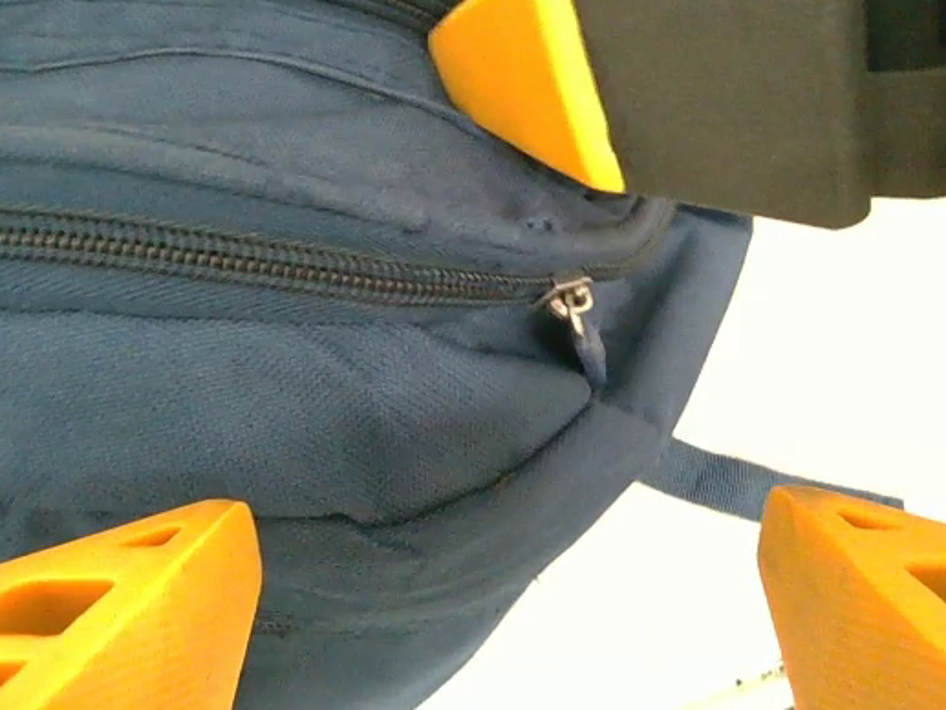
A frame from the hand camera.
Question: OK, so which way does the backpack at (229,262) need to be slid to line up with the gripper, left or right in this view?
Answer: Right

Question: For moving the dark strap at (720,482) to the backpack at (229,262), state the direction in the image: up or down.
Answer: Up

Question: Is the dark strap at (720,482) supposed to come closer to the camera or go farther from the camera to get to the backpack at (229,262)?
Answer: Closer

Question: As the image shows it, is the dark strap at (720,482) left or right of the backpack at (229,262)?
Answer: Right

